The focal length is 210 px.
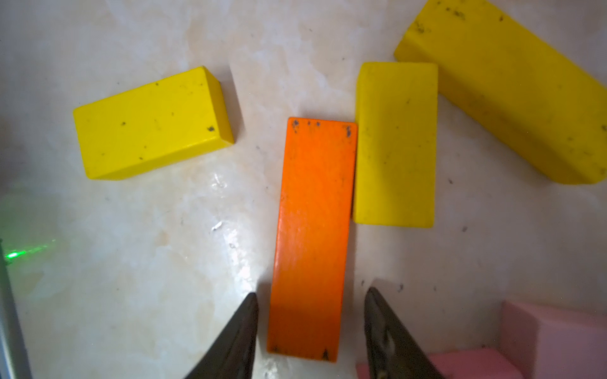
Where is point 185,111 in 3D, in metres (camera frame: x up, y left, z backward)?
(0.030, 0.051, -0.091)

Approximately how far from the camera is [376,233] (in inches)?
3.94

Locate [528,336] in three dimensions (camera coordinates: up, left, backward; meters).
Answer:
(-0.055, -0.089, -0.084)

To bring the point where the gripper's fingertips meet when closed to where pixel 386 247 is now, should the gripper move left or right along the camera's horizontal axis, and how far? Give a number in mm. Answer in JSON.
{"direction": "right", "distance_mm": 38}

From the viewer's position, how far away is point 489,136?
0.099 m

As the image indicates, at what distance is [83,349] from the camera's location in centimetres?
10.5

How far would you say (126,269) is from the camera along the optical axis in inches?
4.13

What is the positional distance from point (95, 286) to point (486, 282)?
0.187 metres

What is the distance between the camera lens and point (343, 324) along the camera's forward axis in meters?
0.099

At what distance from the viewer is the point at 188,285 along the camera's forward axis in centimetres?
10.3

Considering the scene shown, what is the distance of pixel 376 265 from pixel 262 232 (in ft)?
0.182

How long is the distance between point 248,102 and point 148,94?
0.042 meters

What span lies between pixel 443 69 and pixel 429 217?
0.057 m

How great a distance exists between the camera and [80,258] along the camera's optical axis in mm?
106

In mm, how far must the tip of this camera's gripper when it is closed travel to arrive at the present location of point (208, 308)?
47

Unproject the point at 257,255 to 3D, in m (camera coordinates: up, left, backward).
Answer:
(-0.031, 0.022, -0.102)

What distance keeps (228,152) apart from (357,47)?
79mm

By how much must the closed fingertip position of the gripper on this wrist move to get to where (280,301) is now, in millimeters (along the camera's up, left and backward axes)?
(6, 10, 7)

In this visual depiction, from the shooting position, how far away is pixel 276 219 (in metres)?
0.102

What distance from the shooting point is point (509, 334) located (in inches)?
3.56

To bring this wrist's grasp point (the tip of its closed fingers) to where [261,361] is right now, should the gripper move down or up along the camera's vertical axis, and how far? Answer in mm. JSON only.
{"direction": "down", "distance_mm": 26}

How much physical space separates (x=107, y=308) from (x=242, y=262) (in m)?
0.071
